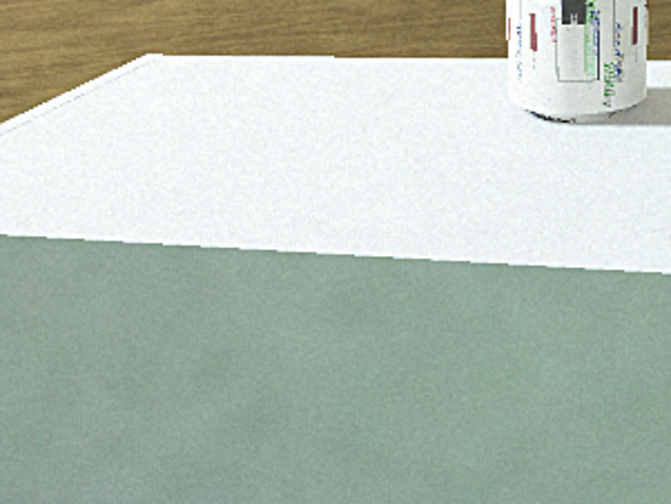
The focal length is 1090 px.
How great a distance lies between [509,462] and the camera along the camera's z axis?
433 millimetres

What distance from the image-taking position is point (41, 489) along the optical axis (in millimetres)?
532

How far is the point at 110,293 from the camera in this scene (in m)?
0.469

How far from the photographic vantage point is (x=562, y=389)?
411 mm

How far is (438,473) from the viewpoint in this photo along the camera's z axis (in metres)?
0.448

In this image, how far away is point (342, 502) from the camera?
0.472 m

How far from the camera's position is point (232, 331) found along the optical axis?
1.492 feet

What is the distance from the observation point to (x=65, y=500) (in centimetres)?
52.9

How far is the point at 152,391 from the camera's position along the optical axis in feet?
1.585
